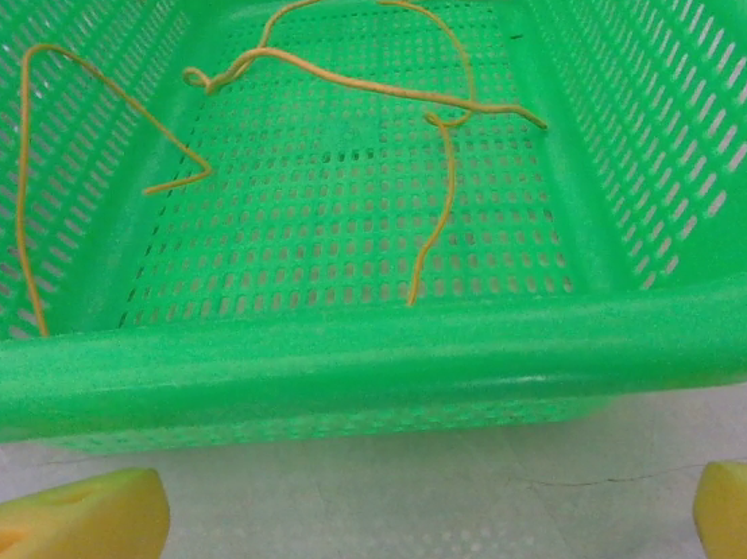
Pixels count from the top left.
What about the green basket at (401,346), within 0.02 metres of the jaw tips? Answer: No
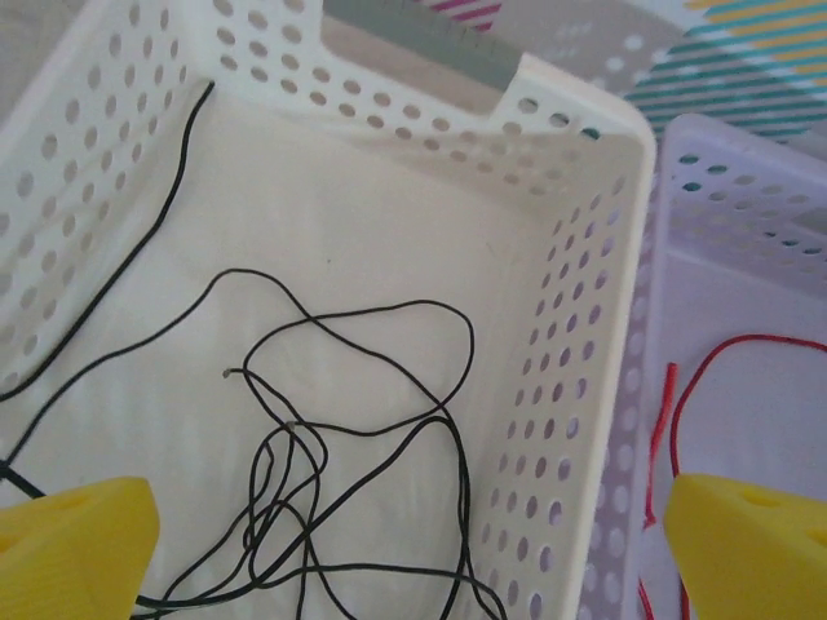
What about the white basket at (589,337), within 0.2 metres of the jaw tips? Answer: Yes
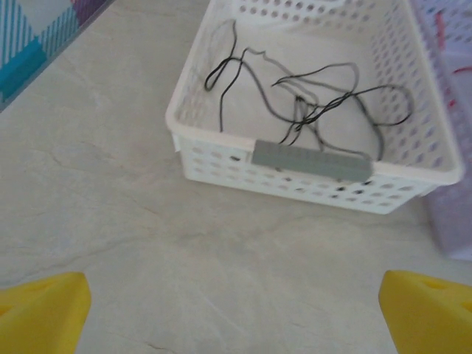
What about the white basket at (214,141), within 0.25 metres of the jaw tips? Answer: Yes
